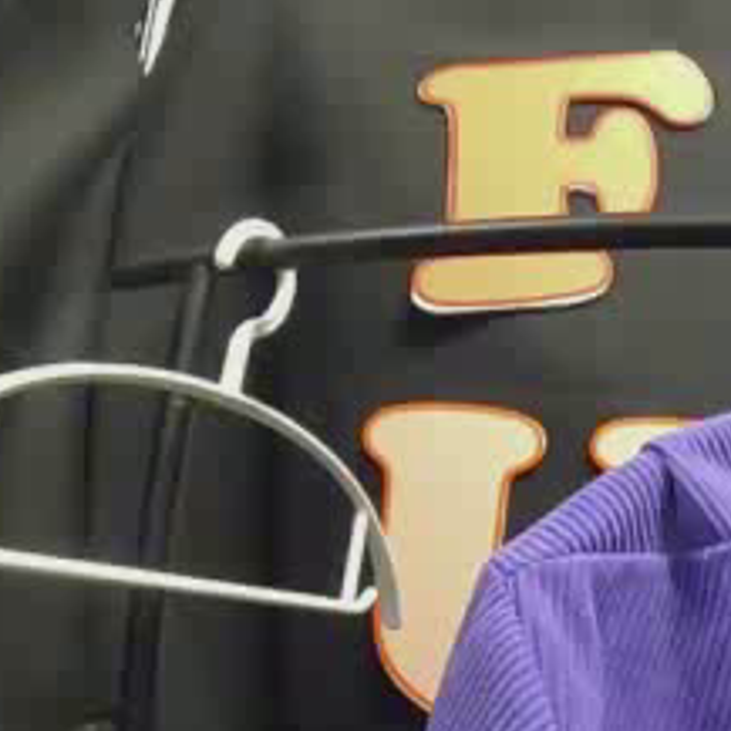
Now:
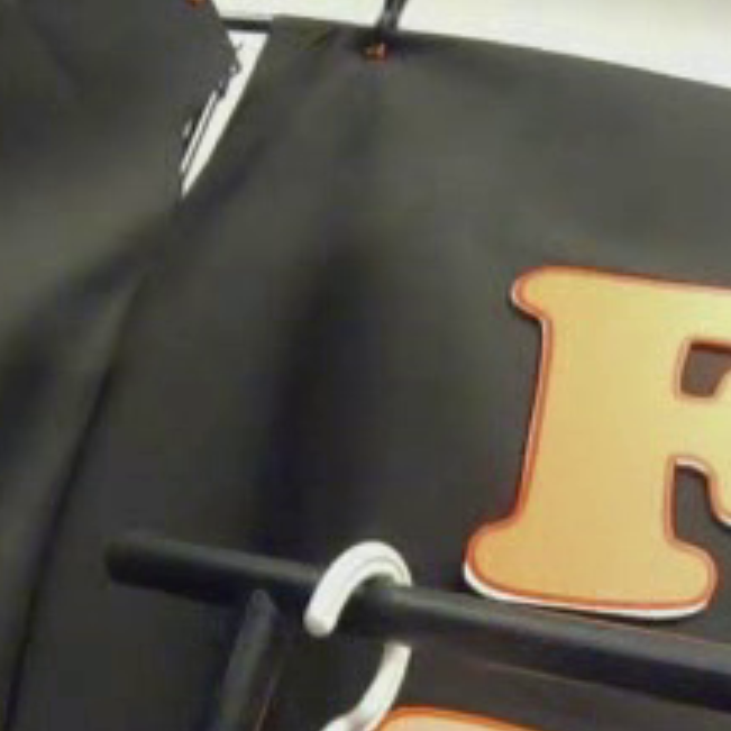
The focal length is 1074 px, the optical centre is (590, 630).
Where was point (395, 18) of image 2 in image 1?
out of view
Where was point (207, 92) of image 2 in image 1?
out of view
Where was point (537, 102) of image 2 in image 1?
out of view
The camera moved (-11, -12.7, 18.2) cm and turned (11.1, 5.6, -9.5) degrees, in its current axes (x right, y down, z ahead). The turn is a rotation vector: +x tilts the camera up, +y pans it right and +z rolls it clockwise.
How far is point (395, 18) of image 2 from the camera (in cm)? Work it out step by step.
Match in image 1: out of view, so can't triangulate
Depth: about 86.2 cm
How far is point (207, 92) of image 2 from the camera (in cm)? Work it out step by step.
Match in image 1: out of view, so can't triangulate
Depth: about 83.8 cm
